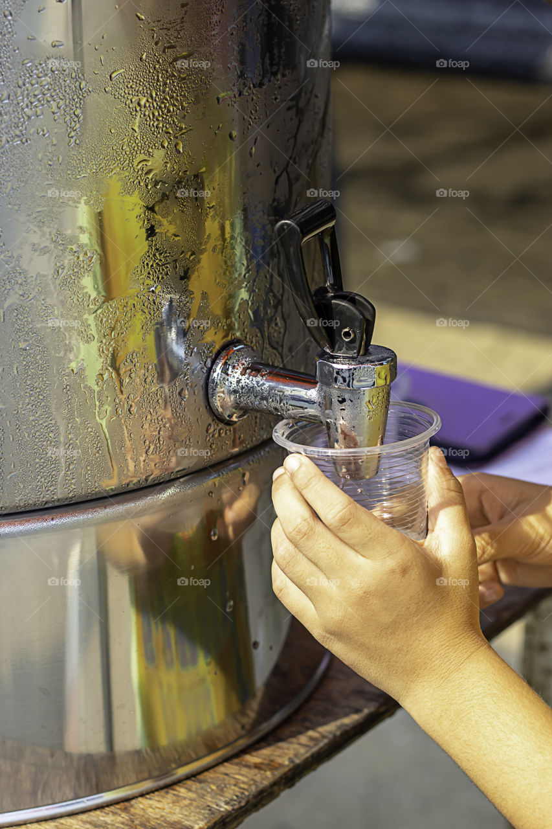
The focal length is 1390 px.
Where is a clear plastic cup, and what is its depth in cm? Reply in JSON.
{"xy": [384, 460], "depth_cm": 60.4}
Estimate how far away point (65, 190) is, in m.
0.583
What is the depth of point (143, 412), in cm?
62.7
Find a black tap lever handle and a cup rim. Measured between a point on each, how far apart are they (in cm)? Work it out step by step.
Black tap lever handle: at (330, 298), depth ≈ 60.3 cm
Cup rim: at (360, 449), depth ≈ 58.6 cm
Offset in the image plane ≈ 6.5 cm
Depth offset = 60.3 - 58.6 = 1.7 cm
Straight-line distance = √(offset in the image plane² + depth offset²) = √(6.5² + 1.7²) = 6.7 cm
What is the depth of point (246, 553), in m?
0.699
